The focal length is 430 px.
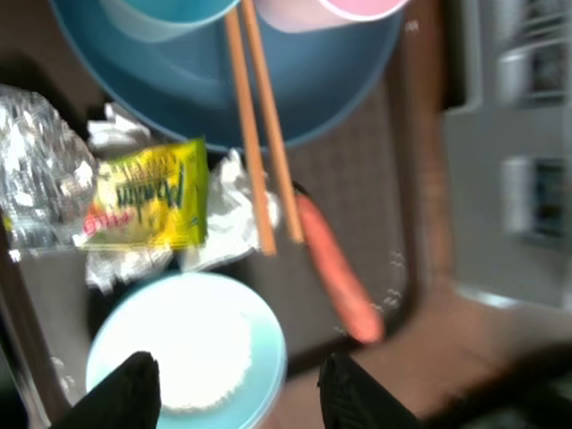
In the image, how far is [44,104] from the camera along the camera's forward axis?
0.692 ft

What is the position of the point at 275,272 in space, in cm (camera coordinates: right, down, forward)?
(-0.9, 4.3, 31.9)

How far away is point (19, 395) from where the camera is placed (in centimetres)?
25.3

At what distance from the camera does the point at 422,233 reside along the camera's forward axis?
1.175 feet

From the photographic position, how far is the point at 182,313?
0.930 ft

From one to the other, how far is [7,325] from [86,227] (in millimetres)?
83

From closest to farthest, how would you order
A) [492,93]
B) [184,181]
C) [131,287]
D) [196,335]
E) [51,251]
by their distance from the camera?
[184,181]
[51,251]
[131,287]
[196,335]
[492,93]

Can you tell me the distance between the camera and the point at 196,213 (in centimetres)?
21.9

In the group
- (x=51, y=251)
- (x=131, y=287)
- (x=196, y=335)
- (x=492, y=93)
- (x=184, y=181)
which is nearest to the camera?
(x=184, y=181)

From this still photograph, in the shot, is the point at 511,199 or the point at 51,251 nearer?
the point at 51,251

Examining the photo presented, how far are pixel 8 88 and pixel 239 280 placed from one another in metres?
0.185

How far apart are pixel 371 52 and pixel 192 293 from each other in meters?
0.183

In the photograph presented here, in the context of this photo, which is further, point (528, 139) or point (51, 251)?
point (528, 139)

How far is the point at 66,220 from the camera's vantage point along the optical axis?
23.4cm

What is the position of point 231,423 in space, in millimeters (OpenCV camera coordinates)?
(-38, 143, 292)

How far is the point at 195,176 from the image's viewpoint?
0.222 metres

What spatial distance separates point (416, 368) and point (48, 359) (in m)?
0.304

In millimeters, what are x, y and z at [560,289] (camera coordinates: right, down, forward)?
(187, 52, 316)

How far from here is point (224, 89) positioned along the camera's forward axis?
0.276 m

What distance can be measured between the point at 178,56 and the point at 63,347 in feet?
0.646

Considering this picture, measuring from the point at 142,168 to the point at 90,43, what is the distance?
0.070 m

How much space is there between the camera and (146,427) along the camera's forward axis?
80 mm

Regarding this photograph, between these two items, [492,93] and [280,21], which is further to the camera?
[492,93]
